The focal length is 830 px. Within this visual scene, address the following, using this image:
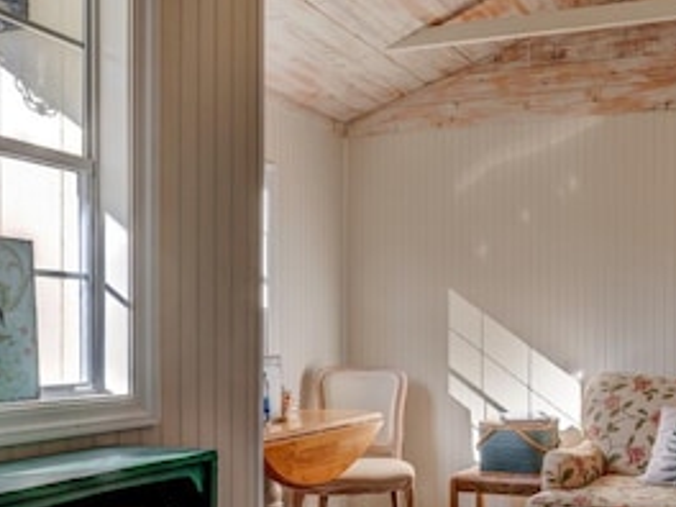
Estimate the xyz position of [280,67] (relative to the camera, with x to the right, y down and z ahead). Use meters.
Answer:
(-0.24, -0.87, 4.17)

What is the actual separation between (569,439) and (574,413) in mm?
140

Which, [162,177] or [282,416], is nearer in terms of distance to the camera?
[162,177]

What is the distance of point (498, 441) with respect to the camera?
3.93 m

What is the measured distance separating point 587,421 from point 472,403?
2.57ft

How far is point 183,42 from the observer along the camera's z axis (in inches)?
81.2

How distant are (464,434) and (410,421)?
0.33 metres

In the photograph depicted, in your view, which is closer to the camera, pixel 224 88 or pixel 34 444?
pixel 34 444

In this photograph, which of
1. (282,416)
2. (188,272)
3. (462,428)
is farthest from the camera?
(462,428)

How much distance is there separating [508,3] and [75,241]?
108 inches

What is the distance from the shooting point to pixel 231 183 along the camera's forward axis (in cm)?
219

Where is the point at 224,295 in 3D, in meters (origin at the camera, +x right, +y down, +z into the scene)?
(-0.27, 0.11, 2.14)

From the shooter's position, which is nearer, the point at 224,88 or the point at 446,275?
the point at 224,88

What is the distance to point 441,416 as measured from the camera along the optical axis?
4.55m

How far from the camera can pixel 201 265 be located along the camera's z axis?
208 centimetres

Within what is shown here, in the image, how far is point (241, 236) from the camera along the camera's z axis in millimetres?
2214

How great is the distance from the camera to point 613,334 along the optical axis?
4.07m

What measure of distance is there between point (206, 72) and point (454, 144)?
2684 millimetres

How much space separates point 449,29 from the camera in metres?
3.99

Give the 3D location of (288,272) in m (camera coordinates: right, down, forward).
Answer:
(-0.23, 0.11, 4.36)

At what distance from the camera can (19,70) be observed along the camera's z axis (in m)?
1.87

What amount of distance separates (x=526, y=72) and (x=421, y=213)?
96cm

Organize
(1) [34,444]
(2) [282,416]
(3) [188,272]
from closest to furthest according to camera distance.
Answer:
(1) [34,444] < (3) [188,272] < (2) [282,416]
